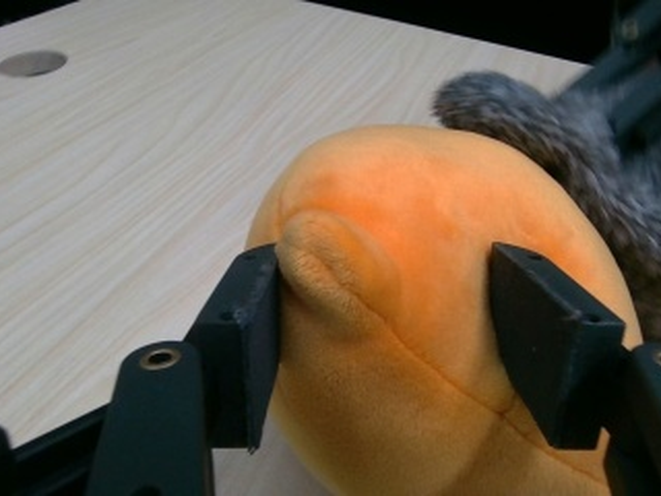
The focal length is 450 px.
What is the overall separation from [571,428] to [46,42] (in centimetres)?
47.8

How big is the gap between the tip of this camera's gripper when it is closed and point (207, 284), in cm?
12.4

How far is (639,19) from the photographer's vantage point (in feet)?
0.503

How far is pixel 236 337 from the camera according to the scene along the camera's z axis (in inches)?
2.76

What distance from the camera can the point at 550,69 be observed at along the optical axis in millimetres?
390

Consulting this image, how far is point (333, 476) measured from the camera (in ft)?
0.308

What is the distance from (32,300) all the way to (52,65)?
0.250m

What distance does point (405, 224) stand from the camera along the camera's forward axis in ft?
0.309

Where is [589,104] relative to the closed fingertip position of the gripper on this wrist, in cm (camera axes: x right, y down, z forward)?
(7.3, -5.5, 3.2)

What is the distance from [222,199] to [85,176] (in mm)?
84

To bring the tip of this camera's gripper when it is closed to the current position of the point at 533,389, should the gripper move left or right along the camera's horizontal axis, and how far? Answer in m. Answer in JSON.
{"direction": "right", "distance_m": 0.022}

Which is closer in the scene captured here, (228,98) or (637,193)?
(637,193)

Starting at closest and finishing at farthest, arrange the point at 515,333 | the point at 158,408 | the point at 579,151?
the point at 158,408 → the point at 515,333 → the point at 579,151

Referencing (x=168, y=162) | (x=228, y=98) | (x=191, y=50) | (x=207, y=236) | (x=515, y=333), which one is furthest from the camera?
(x=191, y=50)

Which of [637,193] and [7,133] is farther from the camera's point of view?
[7,133]

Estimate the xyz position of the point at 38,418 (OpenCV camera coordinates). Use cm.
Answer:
(-10.8, 6.3, 16.8)

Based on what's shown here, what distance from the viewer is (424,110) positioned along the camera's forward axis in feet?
1.089

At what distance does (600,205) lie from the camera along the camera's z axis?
13.1 centimetres

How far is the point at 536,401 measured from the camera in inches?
3.06

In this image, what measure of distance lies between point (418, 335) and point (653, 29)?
0.148m

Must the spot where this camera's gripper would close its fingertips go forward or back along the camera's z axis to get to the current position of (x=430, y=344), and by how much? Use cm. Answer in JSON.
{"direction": "back", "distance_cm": 2.5}

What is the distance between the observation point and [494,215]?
97 mm

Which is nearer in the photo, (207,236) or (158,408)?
(158,408)

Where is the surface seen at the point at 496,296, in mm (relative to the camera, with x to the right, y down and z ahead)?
(35, 10, 92)

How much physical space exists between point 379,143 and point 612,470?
7.9 cm

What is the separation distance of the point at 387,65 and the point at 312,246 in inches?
13.29

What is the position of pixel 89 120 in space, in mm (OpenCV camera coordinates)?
(-163, -86, 309)
